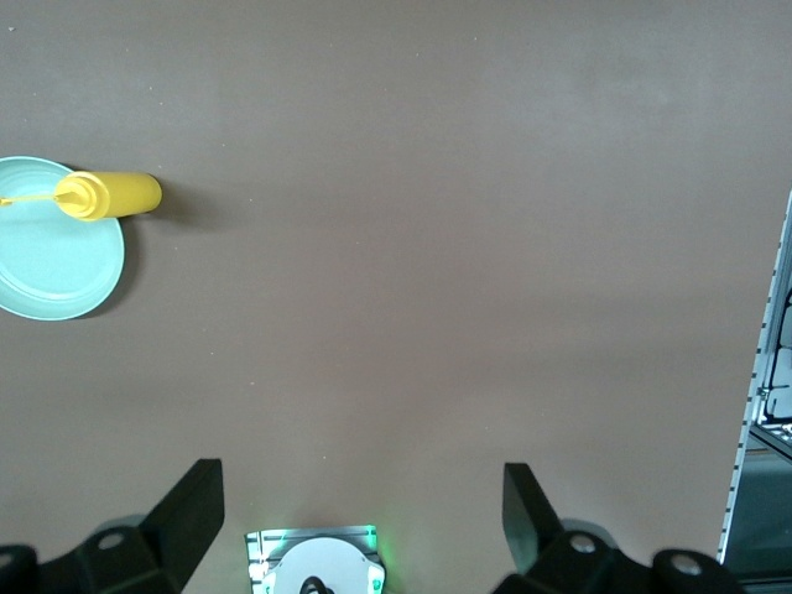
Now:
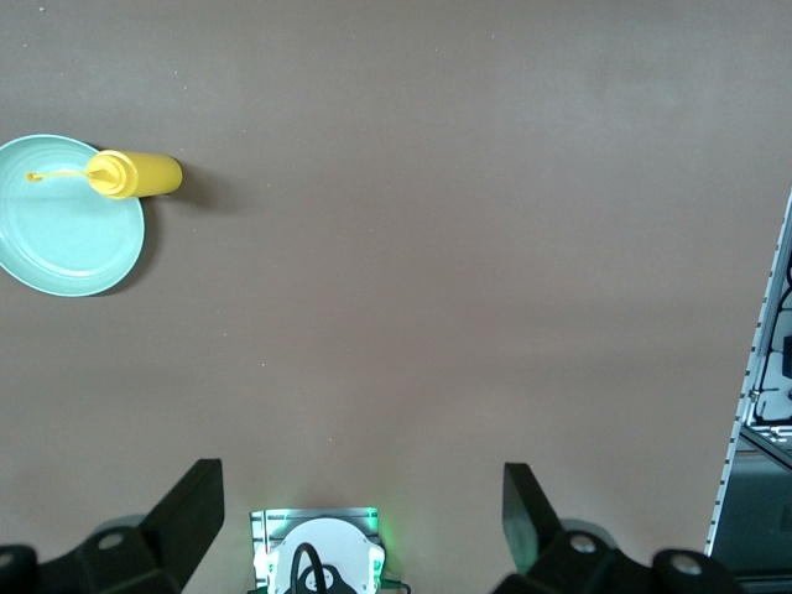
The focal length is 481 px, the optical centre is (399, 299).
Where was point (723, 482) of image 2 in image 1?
[733, 488]
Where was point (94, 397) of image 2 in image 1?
[82, 422]
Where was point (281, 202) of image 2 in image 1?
[264, 216]
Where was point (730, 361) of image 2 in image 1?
[737, 361]
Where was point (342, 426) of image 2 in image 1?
[336, 443]
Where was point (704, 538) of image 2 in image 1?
[715, 547]
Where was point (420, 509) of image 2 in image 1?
[419, 525]
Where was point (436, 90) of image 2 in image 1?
[419, 96]
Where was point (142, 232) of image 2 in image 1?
[122, 252]
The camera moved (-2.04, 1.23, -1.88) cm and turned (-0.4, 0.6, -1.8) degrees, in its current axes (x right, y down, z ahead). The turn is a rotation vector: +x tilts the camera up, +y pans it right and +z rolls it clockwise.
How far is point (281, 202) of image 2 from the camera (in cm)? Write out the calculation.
Same point in image 1: (264, 216)
Lens distortion: small
Without the rotation = (264, 216) rotated by (0.4, -0.6, 1.8) degrees = (261, 208)
Parallax in x = 261 - 281 = -20 px
Pixels from centre = 261 - 399 = -138 px
Depth = (focal length × move right - pixels from centre × move ahead) / parallax = (481 × (-2.04) - (-138) × (-1.88)) / (-20) = (-981.24 - 259.44) / (-20) = -1240.68 / (-20) = 62.0 cm
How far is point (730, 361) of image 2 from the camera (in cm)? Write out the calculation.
Same point in image 1: (737, 361)
Lens distortion: small
Without the rotation = (737, 361) rotated by (0.4, -0.6, 1.8) degrees = (727, 368)
Parallax in y = 368 - 361 = 7 px, too small to triangulate
Estimated depth ≈ 73.2 cm
